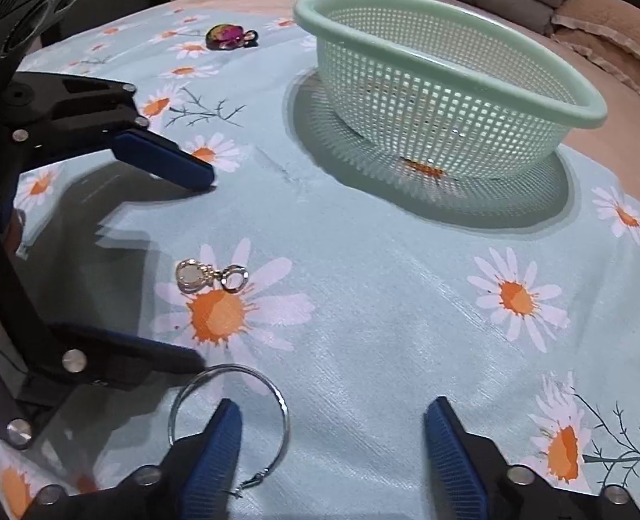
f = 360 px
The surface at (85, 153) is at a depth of 12.5cm.
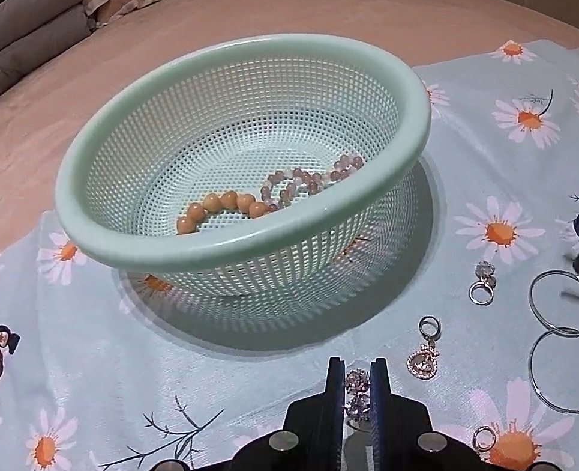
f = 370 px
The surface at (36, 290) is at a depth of 22.8cm.
